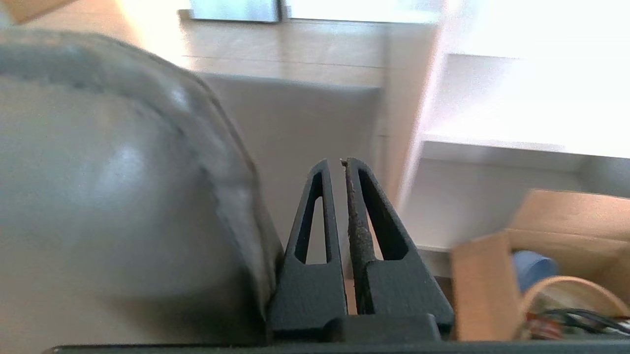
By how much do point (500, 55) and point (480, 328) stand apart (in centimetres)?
57.6

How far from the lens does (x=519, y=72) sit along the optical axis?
655 mm

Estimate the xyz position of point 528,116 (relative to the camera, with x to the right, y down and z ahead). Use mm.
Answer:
(371, -116, 560)

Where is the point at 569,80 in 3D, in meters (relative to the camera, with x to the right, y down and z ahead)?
(0.496, -0.201, 0.625)

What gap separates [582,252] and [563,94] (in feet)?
1.028

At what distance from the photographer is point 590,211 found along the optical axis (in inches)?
22.15

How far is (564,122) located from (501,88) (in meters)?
0.131

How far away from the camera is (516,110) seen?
0.572 m

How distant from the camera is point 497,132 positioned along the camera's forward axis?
53.7cm

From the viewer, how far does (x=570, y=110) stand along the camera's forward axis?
562 mm

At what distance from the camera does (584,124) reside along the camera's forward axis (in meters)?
0.536

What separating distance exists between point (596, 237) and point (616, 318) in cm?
14.0

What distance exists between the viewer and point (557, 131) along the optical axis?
52.9cm

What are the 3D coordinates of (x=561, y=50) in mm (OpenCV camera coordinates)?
(513, -278, 667)

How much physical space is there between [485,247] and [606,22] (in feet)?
1.637

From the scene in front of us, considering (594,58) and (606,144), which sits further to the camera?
(594,58)

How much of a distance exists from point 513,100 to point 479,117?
0.304 feet

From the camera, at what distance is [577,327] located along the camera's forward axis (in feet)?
1.811

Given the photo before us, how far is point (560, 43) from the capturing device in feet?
2.157
